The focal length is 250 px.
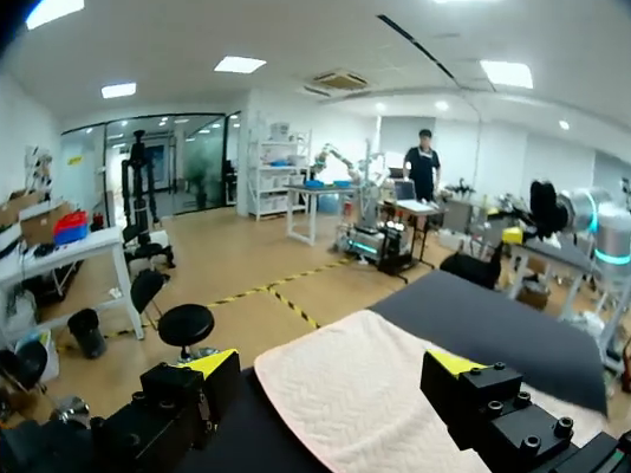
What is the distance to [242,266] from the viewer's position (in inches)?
92.28

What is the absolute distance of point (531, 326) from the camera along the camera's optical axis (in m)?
0.454

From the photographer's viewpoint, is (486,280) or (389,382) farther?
(486,280)

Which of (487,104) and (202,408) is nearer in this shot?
(202,408)

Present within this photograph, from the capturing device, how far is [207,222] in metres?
3.698

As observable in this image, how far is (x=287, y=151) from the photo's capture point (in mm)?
3730

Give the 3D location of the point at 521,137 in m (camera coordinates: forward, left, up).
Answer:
(2.551, -2.987, 1.564)

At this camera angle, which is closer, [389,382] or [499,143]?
[389,382]

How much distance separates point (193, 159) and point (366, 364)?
4.490m

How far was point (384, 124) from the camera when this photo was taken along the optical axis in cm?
436.8

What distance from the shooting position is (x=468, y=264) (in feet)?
5.327

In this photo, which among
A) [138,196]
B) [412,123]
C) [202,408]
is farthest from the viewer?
[412,123]

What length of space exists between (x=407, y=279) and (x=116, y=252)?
2305 millimetres

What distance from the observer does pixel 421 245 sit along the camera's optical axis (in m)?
3.030

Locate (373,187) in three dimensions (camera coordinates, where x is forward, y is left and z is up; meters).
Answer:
(2.821, -0.672, 0.577)

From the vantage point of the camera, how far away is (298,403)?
1.010 ft

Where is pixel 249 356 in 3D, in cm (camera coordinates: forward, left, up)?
(124.7, 37.4, -65.9)

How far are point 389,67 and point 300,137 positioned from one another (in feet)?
5.909

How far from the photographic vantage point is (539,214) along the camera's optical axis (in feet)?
1.182

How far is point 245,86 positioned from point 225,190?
1943 mm

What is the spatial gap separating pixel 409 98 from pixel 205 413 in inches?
151.51

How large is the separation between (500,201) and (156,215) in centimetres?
391.5

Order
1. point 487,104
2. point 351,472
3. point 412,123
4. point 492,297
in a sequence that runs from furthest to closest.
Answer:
point 412,123, point 487,104, point 492,297, point 351,472
